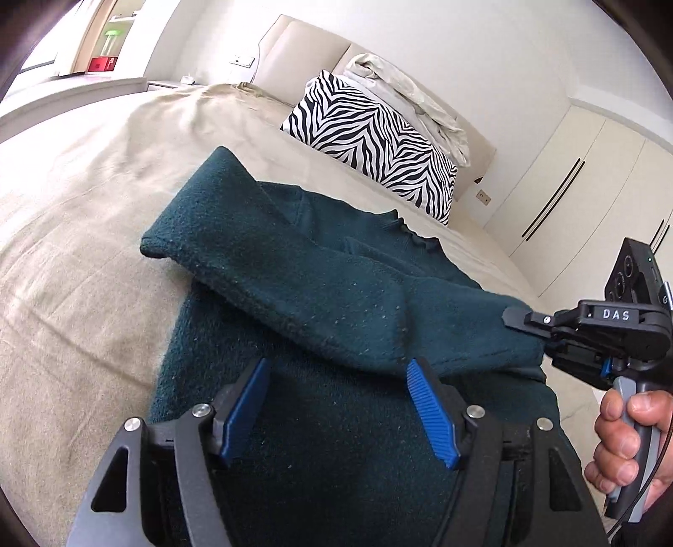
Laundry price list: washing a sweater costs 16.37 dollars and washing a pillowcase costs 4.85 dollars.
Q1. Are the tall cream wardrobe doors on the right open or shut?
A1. Shut

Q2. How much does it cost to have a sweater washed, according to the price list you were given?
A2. 16.37 dollars

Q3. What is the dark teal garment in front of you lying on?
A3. A bed with a beige sheet

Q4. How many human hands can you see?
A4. You can see one human hand.

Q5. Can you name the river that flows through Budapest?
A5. The Danube

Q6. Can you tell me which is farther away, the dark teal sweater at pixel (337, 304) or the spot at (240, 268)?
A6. dark teal sweater at pixel (337, 304)

